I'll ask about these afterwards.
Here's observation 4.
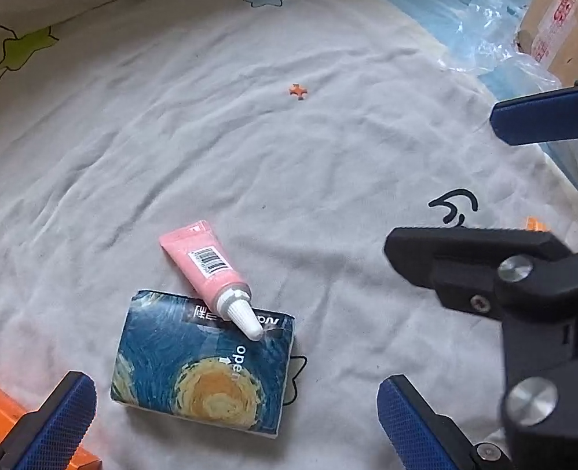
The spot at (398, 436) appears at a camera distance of 9.6 cm.
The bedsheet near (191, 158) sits 17.8 cm from the camera.
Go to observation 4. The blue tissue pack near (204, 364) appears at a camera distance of 11.6 cm.
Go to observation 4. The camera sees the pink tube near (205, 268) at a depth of 12.8 cm.
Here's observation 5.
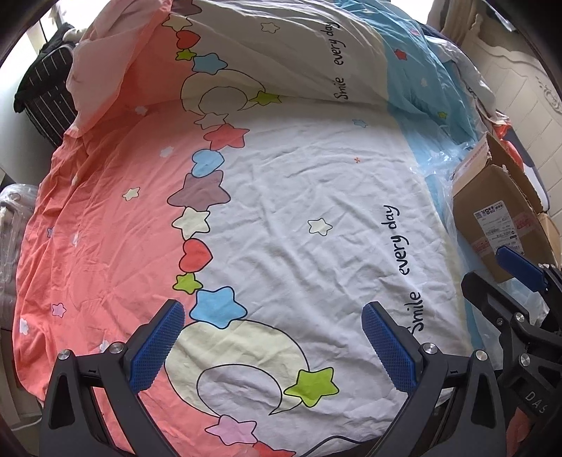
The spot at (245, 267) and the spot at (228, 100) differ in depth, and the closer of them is the spot at (245, 267).
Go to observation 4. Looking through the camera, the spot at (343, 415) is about 13.2 cm away.
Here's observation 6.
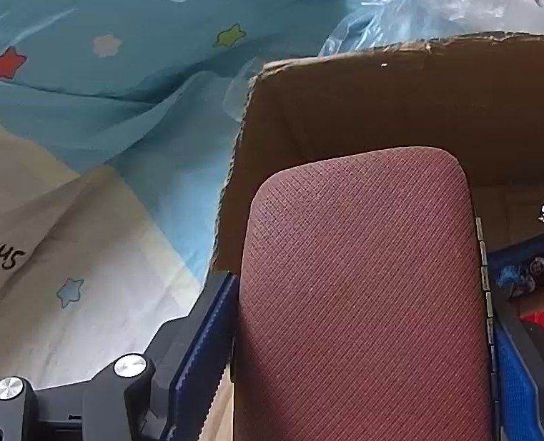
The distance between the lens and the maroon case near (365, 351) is 9.3 cm.
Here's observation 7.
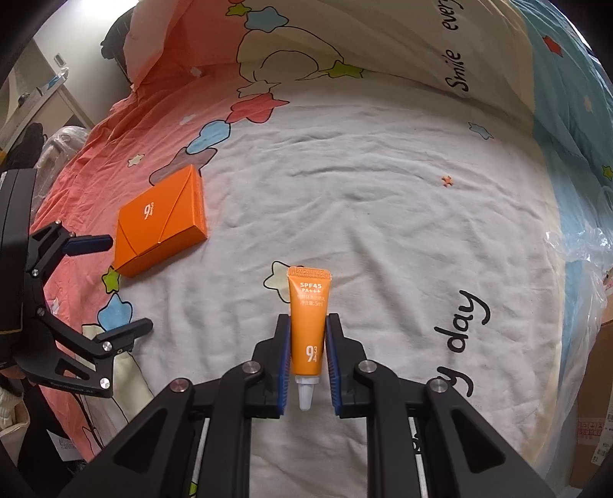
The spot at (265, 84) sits 27.8 cm from the camera.
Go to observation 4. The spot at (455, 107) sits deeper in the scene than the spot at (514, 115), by 9.8 cm.
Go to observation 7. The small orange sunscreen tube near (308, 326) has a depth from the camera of 11.2 cm.
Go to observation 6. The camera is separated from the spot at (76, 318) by 39.0 cm.
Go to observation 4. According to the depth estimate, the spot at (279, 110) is 19.7 cm from the camera.
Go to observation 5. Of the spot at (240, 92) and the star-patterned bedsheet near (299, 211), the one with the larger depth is the spot at (240, 92).
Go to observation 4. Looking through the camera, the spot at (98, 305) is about 14.2 cm away.
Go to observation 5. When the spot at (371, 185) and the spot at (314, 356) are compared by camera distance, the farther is the spot at (371, 185).
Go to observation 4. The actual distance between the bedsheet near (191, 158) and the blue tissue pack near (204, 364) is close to 10.7 cm.
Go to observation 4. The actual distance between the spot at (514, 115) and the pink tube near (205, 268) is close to 13.8 cm.
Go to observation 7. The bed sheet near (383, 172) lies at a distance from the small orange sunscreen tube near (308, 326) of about 14.3 cm.
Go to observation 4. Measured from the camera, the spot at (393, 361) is 14.3 cm away.
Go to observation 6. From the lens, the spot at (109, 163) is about 44.8 cm away.
